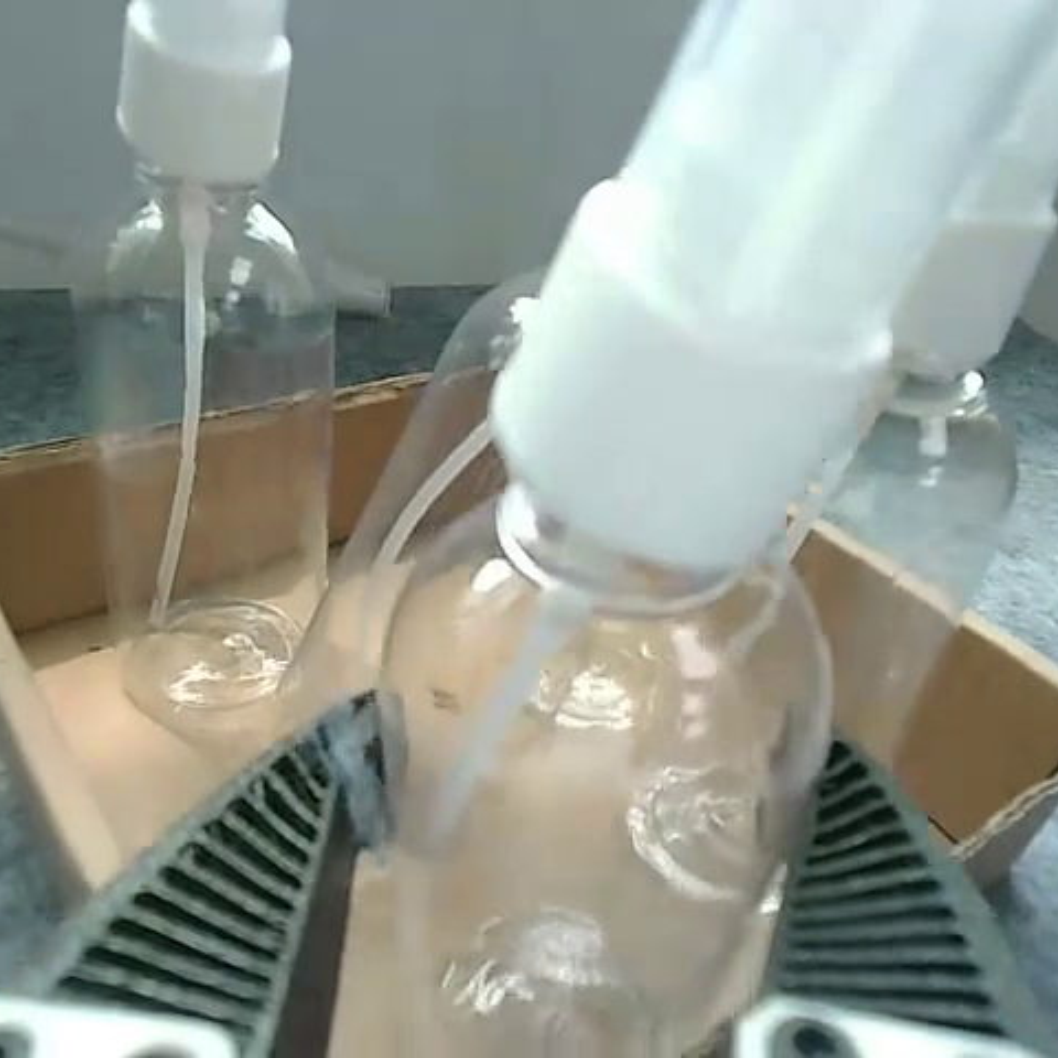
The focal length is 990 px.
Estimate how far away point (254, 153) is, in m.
0.146
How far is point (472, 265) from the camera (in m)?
0.426
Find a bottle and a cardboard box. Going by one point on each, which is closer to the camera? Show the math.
Bottle: pixel (201, 307), depth ≈ 15.3 cm
Cardboard box: pixel (1006, 728), depth ≈ 17.8 cm
Depths: 15.3 < 17.8
Closer: bottle
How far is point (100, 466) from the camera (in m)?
0.172
